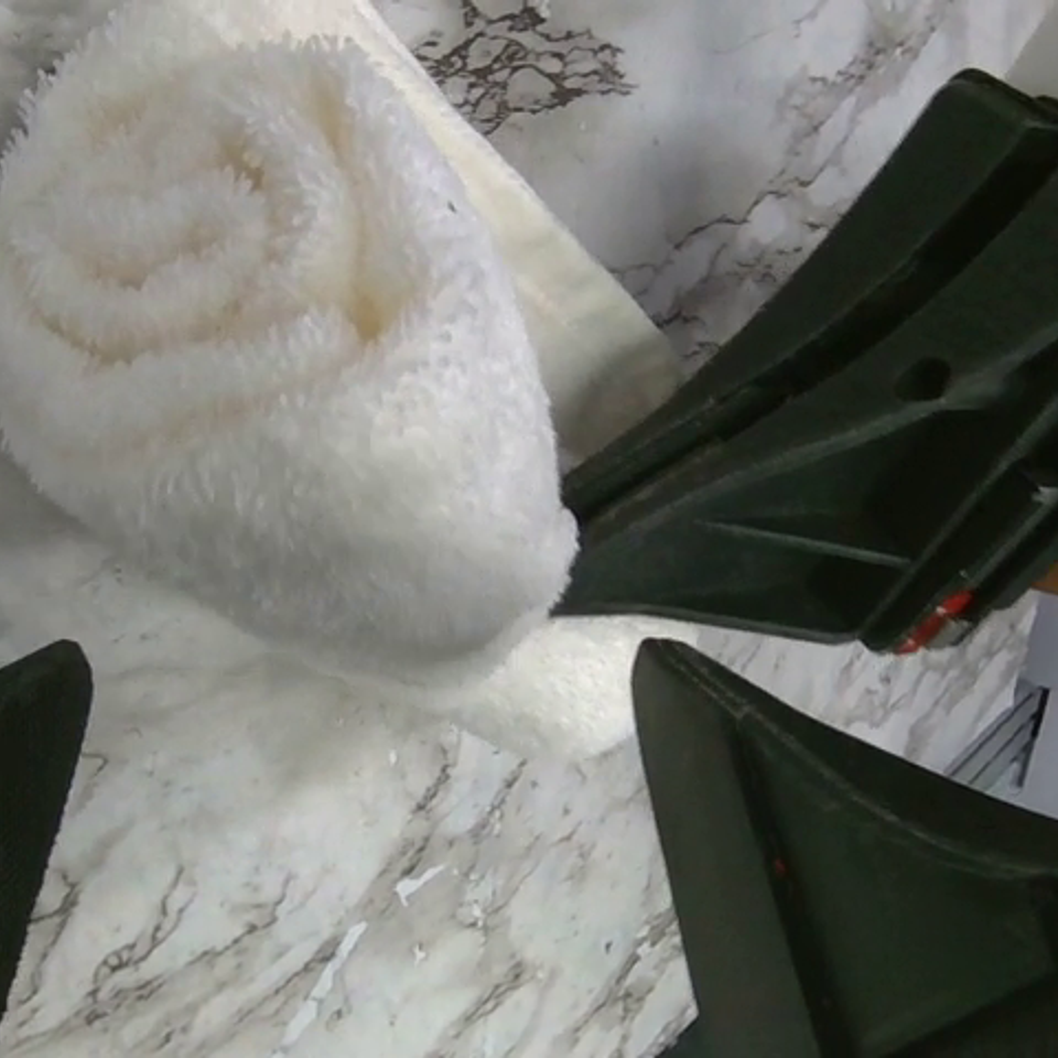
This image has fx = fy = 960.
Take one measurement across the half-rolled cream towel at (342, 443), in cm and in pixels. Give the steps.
True span ≈ 10.1 cm
Endpoints: (48, 80), (508, 649)
Span in the image = √((508 - 48)² + (649 - 80)²) = 732 px
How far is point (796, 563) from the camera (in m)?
0.202
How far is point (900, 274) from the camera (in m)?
0.173
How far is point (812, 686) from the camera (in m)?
0.418
